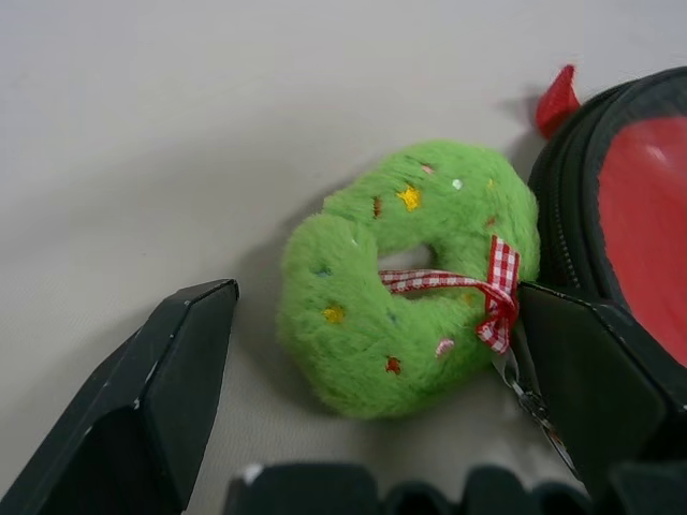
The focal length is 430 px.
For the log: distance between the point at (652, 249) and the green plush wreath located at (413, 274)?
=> 7.0 cm
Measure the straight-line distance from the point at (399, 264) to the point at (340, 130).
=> 4.8 cm
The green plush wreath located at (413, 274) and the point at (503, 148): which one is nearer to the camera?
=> The green plush wreath located at (413, 274)
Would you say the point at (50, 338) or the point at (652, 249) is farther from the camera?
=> The point at (652, 249)
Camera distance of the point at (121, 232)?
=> 10.4 cm
